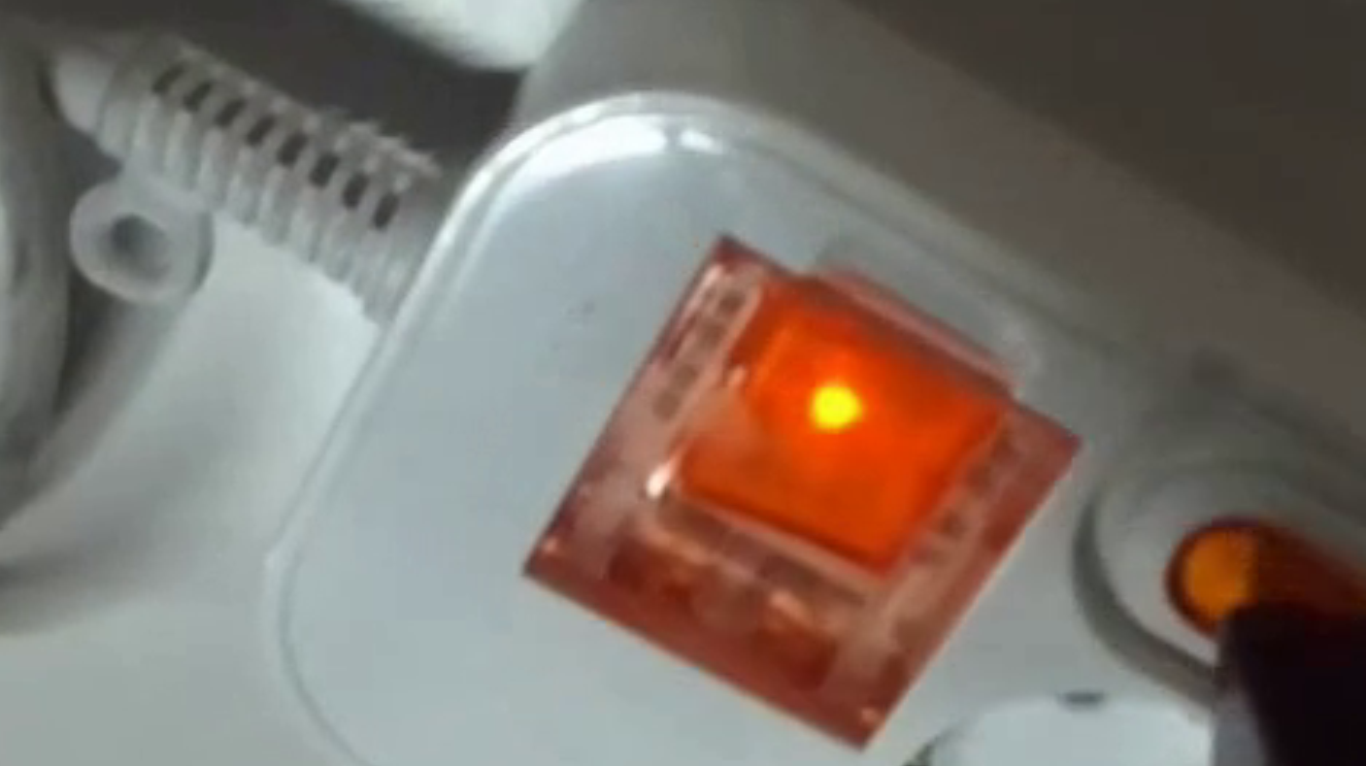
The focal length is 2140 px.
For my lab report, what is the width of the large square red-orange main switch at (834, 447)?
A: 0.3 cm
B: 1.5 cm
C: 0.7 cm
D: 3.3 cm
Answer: D
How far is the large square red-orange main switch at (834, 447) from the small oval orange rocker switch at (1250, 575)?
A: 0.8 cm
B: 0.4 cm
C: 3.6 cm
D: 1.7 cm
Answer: C
